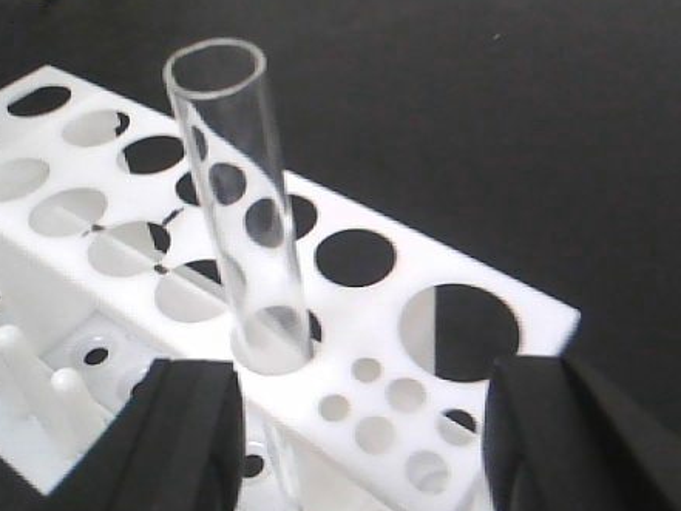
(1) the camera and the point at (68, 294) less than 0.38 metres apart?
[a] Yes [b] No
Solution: [a] Yes
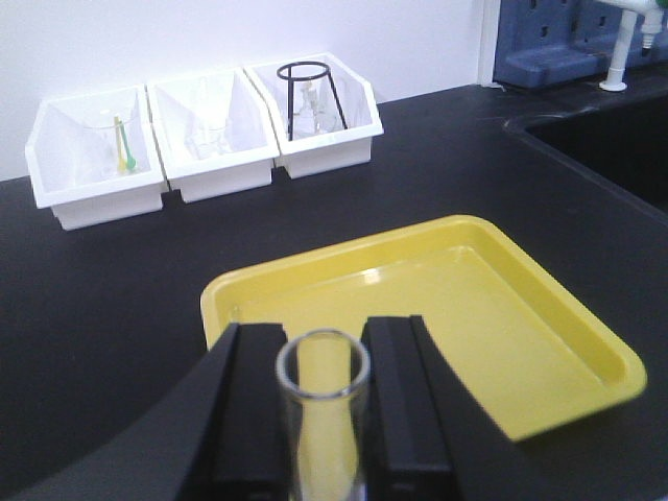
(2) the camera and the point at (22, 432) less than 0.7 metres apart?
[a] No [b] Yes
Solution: [b] Yes
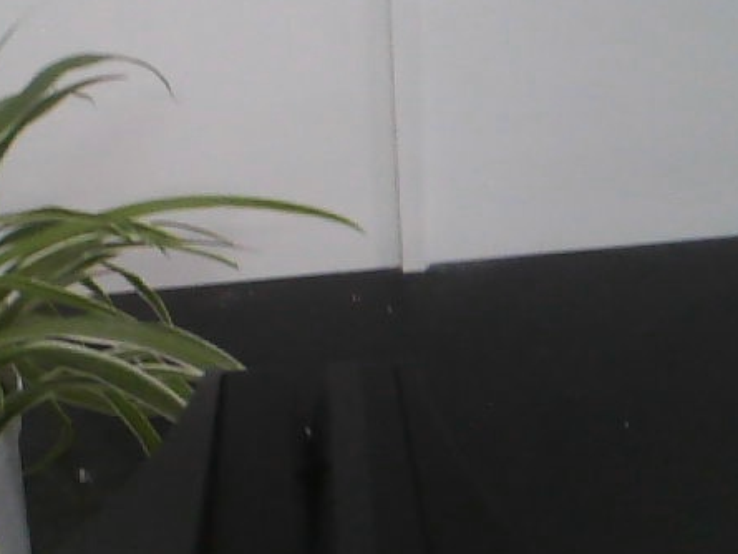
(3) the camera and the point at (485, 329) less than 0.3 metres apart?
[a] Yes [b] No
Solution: [b] No
